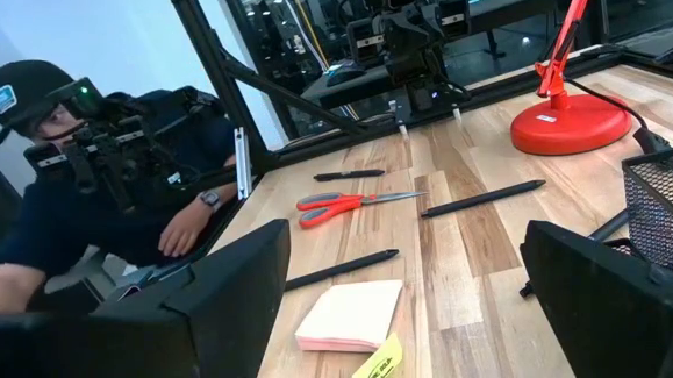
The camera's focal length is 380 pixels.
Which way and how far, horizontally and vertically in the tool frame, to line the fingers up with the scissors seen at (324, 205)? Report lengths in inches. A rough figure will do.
3 inches to the left, 7 inches down

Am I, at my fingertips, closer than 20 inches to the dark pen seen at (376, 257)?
yes

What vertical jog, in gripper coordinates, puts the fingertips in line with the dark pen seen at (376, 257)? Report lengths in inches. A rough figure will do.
7 inches down

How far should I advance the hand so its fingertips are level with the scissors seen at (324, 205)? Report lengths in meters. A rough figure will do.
0.40 meters

